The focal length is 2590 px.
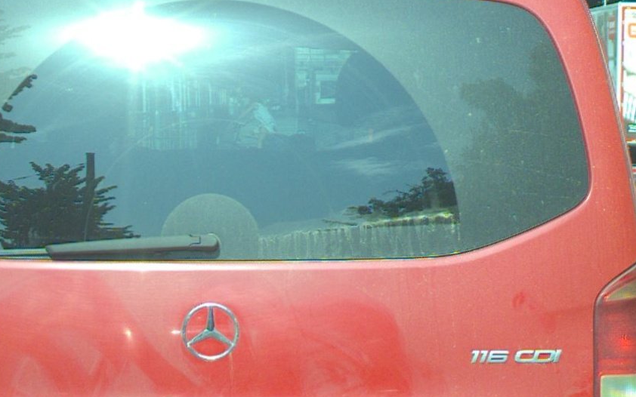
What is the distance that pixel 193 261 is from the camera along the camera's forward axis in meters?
4.98

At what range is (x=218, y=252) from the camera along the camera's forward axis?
4983 mm

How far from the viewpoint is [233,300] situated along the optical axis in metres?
5.00

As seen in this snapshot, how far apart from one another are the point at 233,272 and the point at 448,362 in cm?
45

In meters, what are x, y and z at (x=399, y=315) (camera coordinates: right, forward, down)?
(0.16, 4.97, 0.22)

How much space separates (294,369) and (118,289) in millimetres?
374

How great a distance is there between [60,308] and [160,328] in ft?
0.65

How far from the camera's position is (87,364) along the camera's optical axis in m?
4.98

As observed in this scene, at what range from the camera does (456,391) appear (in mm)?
4987

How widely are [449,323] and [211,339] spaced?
1.50 ft

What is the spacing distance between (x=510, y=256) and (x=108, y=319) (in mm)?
807

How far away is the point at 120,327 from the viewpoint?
496 centimetres

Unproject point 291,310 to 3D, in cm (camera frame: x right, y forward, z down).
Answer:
(-5, 498, 21)

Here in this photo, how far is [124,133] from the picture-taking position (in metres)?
5.03

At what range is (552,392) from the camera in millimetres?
4999

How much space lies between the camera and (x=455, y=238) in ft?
16.4

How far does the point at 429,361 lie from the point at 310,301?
0.26 meters

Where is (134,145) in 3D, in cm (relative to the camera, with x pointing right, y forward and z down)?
(-35, 494, -10)
